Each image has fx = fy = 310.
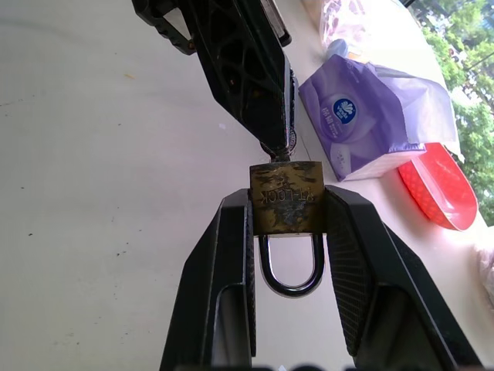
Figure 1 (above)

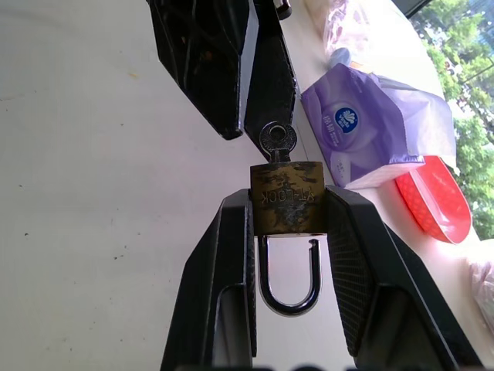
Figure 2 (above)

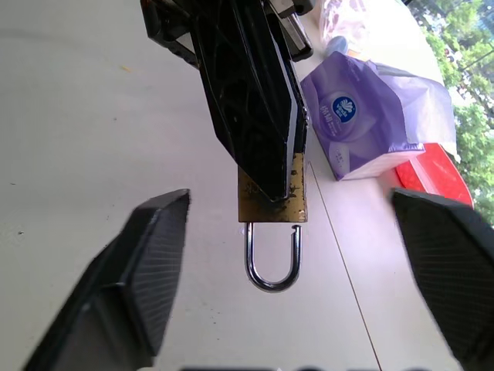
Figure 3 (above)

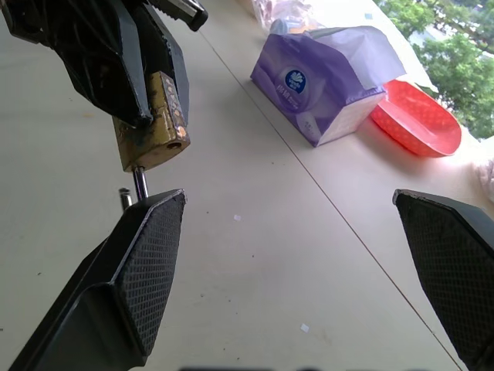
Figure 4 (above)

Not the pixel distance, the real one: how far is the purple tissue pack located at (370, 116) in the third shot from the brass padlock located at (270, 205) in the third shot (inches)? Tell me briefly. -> It's about 10.1 in.
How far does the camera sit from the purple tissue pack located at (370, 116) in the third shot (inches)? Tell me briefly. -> Looks like 12.4 in.
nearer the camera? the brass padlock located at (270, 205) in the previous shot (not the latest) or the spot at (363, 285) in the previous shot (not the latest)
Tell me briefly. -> The brass padlock located at (270, 205) in the previous shot (not the latest), I think.
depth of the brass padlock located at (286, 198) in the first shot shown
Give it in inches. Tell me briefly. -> Around 3.8 in.
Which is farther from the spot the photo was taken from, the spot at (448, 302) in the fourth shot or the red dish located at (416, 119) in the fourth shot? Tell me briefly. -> The red dish located at (416, 119) in the fourth shot sits farther back.
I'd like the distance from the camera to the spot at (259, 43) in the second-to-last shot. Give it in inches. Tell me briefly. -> 3.7 in, roughly.
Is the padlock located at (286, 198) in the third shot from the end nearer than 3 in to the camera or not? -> No
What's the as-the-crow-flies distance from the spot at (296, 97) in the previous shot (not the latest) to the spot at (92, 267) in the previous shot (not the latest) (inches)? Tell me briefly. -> ~3.1 in
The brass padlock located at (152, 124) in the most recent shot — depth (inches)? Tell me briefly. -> Around 4.1 in.
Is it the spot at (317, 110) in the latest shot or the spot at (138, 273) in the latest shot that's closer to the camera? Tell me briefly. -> The spot at (138, 273) in the latest shot.
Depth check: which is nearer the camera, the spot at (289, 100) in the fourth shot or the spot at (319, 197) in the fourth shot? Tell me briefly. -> Going with the spot at (319, 197) in the fourth shot.
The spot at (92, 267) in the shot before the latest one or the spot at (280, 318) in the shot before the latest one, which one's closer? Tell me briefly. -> The spot at (92, 267) in the shot before the latest one, I think.
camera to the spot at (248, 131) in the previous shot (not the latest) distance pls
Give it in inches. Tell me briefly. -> Somewhere near 3.9 in.
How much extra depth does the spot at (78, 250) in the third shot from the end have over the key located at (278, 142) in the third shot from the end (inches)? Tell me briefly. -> About 2.1 in further away.
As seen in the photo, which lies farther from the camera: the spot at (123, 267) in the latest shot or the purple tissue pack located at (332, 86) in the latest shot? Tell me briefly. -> The purple tissue pack located at (332, 86) in the latest shot lies farther out.
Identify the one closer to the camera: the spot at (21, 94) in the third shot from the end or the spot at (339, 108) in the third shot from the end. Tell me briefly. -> The spot at (21, 94) in the third shot from the end, I think.
